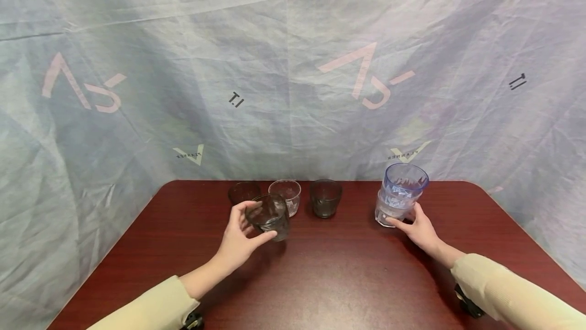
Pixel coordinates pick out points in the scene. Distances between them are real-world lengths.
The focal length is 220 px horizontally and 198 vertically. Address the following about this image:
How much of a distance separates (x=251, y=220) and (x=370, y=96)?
38.5 centimetres

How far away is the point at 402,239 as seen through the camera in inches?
20.37

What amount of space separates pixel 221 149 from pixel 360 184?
17.25 inches

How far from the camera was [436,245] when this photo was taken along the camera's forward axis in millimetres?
432

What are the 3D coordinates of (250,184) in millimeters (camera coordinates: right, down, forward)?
(-114, 59, 585)

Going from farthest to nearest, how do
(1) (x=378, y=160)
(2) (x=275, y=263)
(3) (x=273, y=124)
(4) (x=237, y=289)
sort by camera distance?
(1) (x=378, y=160), (3) (x=273, y=124), (2) (x=275, y=263), (4) (x=237, y=289)

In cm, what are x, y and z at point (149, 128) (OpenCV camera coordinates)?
(-39.3, -10.9, 59.5)

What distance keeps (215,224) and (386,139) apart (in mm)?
547

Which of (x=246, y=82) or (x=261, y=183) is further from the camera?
(x=261, y=183)

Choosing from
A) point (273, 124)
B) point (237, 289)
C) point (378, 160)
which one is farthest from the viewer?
point (378, 160)

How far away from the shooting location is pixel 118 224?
0.540 m

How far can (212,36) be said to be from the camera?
0.418 meters

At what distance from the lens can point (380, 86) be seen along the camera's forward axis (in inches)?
18.00

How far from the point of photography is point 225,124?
1.773 ft

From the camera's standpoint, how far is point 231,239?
0.379 metres

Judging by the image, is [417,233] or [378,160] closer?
[417,233]

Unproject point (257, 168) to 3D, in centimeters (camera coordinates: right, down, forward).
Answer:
(-10.5, 1.2, 66.3)

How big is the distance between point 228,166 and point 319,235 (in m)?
0.351

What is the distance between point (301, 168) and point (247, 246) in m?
0.335

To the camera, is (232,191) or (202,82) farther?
(232,191)

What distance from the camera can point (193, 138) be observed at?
1.980ft

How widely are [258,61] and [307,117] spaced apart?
16.7cm

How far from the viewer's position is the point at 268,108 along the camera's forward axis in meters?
0.508
